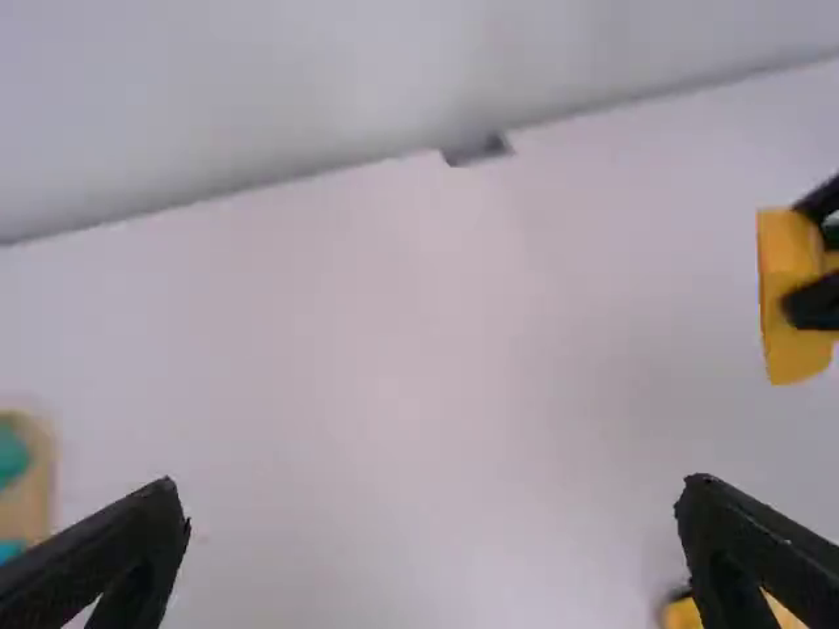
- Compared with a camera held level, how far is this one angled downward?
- 58°
